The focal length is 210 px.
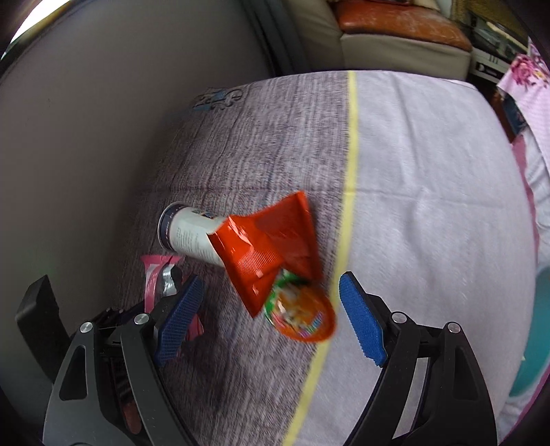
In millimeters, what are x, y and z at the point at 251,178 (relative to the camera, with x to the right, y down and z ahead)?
(-24, -50, 241)

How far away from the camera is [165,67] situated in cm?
36.9

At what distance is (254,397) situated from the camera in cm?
15.4

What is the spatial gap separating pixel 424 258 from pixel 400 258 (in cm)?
2.3

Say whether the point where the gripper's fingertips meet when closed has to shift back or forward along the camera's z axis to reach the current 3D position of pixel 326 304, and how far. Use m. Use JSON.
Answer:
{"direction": "forward", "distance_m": 0.035}

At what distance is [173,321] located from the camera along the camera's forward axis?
0.075 metres

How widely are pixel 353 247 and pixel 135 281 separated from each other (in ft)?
0.974

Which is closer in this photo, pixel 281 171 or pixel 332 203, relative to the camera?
pixel 332 203

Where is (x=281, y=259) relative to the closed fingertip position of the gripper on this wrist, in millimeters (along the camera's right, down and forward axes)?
(5, -12, 3)

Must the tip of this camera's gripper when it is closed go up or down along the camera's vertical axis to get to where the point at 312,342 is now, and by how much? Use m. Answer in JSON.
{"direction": "down", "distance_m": 0.070}

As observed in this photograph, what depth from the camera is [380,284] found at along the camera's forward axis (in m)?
0.158

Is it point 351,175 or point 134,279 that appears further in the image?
point 134,279

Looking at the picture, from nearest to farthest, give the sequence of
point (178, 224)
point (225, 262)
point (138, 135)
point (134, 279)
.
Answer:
point (225, 262) → point (178, 224) → point (134, 279) → point (138, 135)

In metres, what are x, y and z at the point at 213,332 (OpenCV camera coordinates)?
(-0.060, 0.117, 0.194)

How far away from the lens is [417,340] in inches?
2.14

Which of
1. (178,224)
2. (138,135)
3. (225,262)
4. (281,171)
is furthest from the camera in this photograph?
(138,135)

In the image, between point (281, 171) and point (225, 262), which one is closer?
point (225, 262)

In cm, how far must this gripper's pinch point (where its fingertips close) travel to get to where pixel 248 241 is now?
2.9

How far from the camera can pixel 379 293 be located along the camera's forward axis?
0.510 ft

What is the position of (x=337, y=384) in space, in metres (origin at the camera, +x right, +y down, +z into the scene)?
(0.058, 0.143, 0.137)

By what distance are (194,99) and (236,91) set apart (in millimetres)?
117

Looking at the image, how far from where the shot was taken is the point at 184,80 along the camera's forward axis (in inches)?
17.29

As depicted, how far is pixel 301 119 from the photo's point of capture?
25.1cm

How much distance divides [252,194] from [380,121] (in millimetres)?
179

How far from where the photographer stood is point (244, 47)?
65.2 centimetres

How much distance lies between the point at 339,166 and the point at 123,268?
351mm

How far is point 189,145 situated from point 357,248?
11.74 inches
